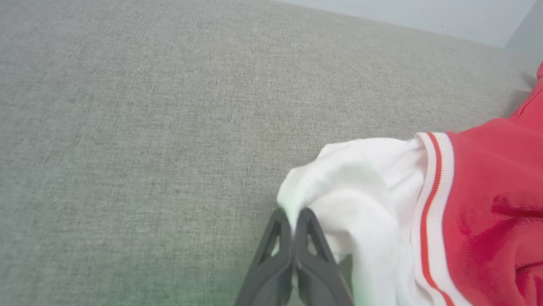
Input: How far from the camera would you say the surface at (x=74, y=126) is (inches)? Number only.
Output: 6.2
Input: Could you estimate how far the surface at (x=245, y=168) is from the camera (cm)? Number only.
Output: 15.3
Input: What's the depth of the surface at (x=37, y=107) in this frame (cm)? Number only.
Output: 16.3
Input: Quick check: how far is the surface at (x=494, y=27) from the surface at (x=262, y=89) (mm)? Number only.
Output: 640
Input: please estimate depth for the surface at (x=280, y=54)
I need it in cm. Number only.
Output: 23.0
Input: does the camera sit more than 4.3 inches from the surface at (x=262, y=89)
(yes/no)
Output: Yes
